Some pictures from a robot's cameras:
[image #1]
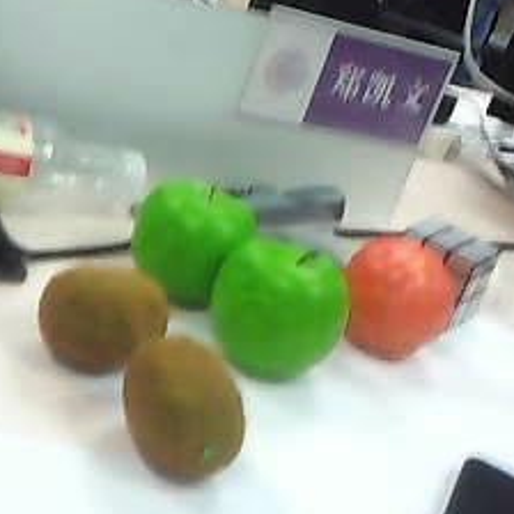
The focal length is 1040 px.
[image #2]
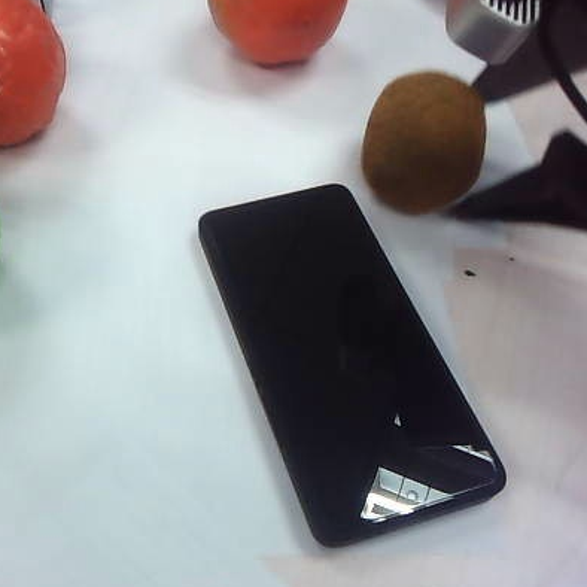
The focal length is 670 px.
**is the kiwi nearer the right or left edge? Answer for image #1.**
left

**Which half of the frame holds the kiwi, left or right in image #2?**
right

